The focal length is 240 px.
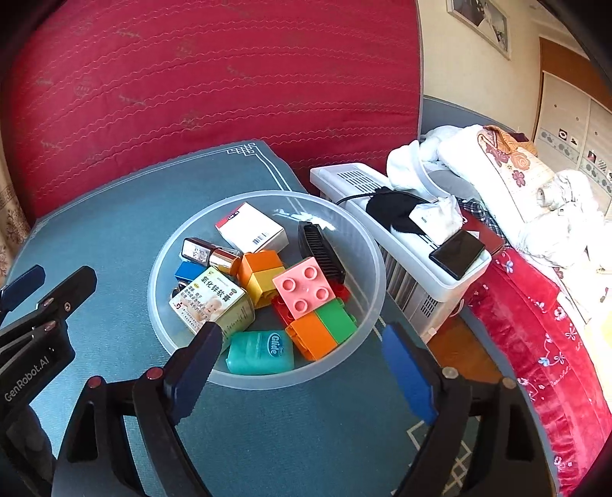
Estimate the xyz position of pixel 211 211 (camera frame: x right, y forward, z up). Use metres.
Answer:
(-0.108, 0.266, 0.061)

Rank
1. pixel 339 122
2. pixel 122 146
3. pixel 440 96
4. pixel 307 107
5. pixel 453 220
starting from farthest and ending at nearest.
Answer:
pixel 440 96 → pixel 339 122 → pixel 307 107 → pixel 122 146 → pixel 453 220

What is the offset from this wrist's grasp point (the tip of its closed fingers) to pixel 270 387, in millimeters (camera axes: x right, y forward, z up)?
(-22, 11, -47)

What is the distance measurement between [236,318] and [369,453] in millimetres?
151

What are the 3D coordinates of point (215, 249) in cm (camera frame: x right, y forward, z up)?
(-7.8, 20.4, 1.1)

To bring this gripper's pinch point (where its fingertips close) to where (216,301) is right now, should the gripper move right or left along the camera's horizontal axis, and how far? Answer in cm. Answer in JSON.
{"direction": "left", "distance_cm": 6.5}

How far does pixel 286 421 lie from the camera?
148 millimetres

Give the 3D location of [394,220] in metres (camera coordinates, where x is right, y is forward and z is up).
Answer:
(0.200, 0.473, 0.089)

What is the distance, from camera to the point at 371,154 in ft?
2.770

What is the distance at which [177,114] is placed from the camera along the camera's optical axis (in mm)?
494

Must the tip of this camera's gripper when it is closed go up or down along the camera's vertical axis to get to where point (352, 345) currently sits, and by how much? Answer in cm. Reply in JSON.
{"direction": "down", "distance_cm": 2.4}

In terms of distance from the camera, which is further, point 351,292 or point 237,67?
point 237,67

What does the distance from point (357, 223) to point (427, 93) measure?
1362 mm

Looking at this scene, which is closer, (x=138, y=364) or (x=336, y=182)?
(x=138, y=364)

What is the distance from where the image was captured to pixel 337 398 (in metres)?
0.162

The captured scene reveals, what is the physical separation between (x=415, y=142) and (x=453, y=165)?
0.533m

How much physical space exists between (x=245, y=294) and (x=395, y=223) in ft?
1.293

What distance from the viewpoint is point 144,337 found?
0.190 meters

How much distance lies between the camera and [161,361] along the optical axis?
0.574 ft

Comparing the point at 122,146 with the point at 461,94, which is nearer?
the point at 122,146

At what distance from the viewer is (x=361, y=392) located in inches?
6.47

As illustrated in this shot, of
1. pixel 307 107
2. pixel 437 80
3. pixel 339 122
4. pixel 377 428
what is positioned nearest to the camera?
pixel 377 428

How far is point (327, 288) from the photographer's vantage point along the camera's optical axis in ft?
0.509

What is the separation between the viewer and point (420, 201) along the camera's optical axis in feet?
1.623

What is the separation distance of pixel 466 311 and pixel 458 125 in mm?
1171

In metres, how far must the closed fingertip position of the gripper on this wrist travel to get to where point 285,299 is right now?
0.029

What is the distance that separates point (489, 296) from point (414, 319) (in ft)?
1.973
